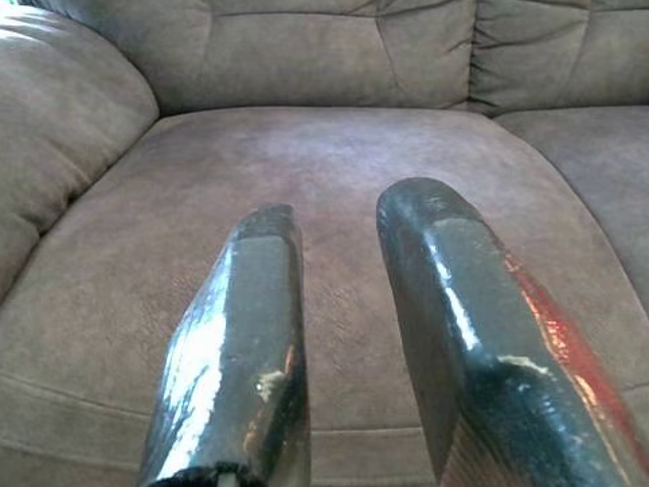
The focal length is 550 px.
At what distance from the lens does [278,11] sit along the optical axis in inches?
27.97

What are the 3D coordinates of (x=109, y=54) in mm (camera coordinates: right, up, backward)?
(-281, 246, -680)

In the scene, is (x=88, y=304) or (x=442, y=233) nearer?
(x=442, y=233)

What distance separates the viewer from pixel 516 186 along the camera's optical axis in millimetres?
510

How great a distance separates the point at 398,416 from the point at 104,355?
19.9 centimetres

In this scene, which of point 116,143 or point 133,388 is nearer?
point 133,388

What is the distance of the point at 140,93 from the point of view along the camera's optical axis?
0.696 metres

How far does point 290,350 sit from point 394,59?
73.8 cm

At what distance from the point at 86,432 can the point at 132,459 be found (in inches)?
1.37

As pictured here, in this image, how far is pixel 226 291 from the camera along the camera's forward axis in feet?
0.213

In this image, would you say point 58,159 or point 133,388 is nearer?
point 133,388

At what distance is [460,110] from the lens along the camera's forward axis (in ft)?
2.491

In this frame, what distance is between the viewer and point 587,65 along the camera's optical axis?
0.759 m

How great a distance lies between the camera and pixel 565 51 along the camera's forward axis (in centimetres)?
75.9

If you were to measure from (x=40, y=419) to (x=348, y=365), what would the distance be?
0.206 metres

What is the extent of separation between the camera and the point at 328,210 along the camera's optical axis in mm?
443

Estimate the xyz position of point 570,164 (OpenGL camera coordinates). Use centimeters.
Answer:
(25.6, 8.3, -58.0)

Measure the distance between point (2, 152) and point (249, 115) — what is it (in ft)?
1.058

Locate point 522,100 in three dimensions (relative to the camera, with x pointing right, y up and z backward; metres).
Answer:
(0.277, 0.202, -0.777)

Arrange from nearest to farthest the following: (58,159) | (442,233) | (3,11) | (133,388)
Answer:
(442,233), (133,388), (58,159), (3,11)

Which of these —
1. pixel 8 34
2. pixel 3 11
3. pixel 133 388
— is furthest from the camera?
pixel 3 11

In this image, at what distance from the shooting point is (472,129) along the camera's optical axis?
2.114 ft

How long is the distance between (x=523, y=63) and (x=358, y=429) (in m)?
0.612
